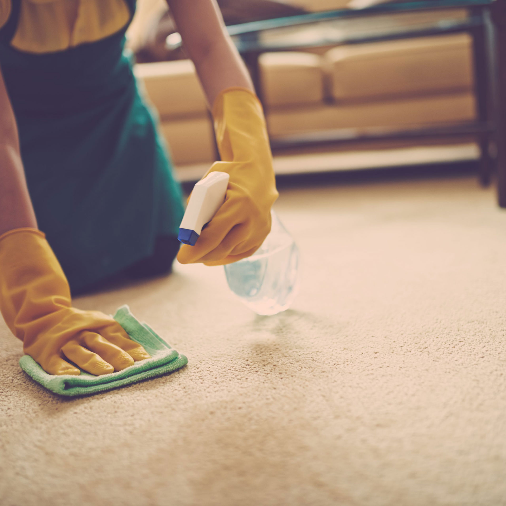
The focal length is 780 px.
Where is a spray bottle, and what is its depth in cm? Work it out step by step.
Pixel: (255, 269)
Opposite edges: (194, 186), (291, 303)
Apparent size = sqrt((291 - 194)^2 + (303 - 186)^2) = 152 px
Actual size ≈ 23.0 cm
Distance = focal length * actual size / apparent size = 780 * 23.0 / 152 = 118.0 cm
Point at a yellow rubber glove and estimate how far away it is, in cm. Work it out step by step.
Pixel: (243, 182)
Opposite edges: (227, 262), (250, 91)
Apparent size = sqrt((250 - 227)^2 + (262 - 91)^2) = 173 px
Actual size ≈ 23.4 cm
Distance = focal length * actual size / apparent size = 780 * 23.4 / 173 = 105.5 cm
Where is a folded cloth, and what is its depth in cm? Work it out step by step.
Pixel: (119, 378)
Opposite edges: (36, 381), (171, 348)
Apparent size = sqrt((171 - 36)^2 + (381 - 348)^2) = 139 px
Actual size ≈ 18.4 cm
Distance = focal length * actual size / apparent size = 780 * 18.4 / 139 = 103.3 cm
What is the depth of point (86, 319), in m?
1.094
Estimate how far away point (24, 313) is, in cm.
107.7
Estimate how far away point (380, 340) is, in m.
1.065
